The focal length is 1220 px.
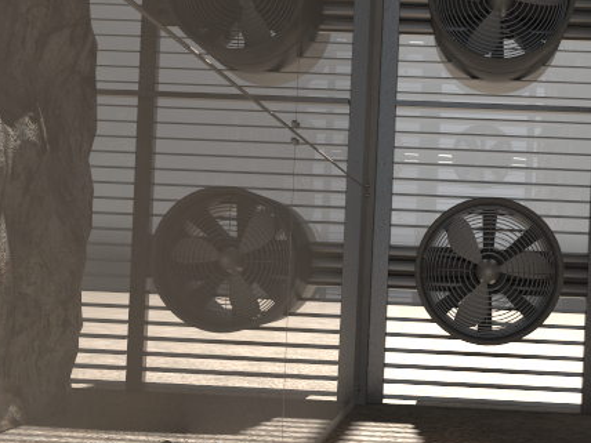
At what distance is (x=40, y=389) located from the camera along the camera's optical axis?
365 centimetres

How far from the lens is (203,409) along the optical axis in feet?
19.3

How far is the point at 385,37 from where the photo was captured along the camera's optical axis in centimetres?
1465

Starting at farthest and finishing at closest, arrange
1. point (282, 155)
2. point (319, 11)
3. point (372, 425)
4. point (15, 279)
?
point (372, 425), point (319, 11), point (282, 155), point (15, 279)

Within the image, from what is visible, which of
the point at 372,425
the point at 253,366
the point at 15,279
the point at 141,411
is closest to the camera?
the point at 15,279

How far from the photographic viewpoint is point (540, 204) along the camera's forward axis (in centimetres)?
1444

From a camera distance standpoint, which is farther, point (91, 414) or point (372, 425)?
point (372, 425)

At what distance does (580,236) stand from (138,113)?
34.7ft

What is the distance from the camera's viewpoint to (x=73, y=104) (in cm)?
386

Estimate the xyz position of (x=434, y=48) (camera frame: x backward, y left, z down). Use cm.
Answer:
(-1470, -167, -207)

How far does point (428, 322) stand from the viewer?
14.4 meters

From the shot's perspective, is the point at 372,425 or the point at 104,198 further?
the point at 372,425

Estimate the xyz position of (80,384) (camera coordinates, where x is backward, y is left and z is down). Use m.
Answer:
(-4.01, 0.69, 0.53)

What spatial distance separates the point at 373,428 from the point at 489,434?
3.84ft

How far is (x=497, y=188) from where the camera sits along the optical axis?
14522 millimetres

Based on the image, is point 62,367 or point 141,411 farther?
point 141,411

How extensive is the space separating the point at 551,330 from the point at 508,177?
190 centimetres

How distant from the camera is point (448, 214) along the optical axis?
13.1 meters

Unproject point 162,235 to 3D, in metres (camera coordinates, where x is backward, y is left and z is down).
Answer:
(-4.98, 0.53, 0.06)

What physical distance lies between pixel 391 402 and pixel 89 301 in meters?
10.9

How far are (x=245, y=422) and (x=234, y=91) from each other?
1.93 m

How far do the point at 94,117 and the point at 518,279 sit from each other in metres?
10.9

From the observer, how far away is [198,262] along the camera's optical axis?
5.65 meters
